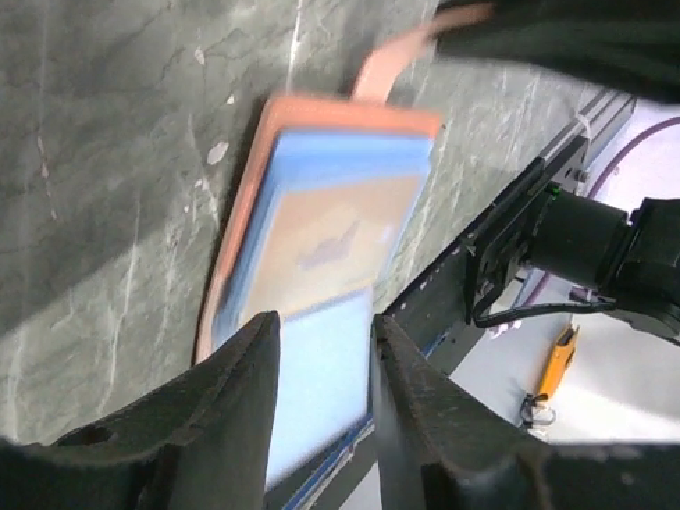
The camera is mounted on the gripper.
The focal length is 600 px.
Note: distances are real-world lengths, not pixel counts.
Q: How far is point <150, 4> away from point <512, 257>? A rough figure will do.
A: 13 in.
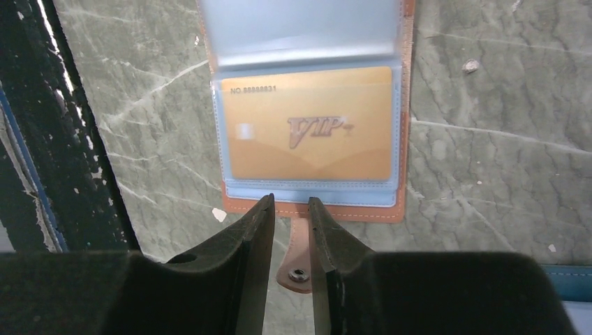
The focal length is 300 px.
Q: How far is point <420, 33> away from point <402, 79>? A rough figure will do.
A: 1 in.
